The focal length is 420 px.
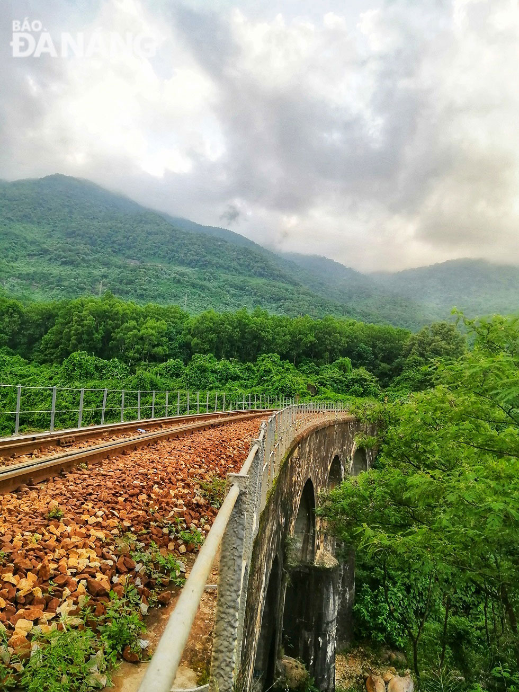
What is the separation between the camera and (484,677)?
48.9ft

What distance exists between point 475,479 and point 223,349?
59441mm

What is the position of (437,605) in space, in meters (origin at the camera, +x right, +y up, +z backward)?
(8.27, -12.06, -19.30)

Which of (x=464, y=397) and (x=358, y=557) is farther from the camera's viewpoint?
(x=358, y=557)

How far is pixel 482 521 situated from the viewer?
596cm

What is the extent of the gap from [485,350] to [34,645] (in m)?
7.03

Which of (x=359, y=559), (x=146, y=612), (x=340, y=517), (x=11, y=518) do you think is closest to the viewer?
(x=146, y=612)

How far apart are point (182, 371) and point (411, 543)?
144 ft

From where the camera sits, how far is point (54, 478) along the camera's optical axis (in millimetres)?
5059

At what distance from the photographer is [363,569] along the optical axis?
78.7ft

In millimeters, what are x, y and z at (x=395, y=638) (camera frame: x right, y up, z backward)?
(6521, -14021, -19953)

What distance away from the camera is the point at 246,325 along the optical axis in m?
67.8

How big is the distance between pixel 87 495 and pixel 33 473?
1.02 meters

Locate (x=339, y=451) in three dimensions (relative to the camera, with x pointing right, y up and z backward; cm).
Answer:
(383, -507, -1995)

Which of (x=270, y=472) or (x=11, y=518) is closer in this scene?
(x=11, y=518)

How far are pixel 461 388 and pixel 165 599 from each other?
20.7ft

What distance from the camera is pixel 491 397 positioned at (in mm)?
6469

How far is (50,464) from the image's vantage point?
519 centimetres

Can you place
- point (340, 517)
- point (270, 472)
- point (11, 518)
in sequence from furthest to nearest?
point (340, 517), point (270, 472), point (11, 518)

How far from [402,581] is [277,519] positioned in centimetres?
1870

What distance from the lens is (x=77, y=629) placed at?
2.27 meters

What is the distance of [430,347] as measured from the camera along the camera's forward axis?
71250 millimetres

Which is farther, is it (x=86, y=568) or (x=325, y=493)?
(x=325, y=493)
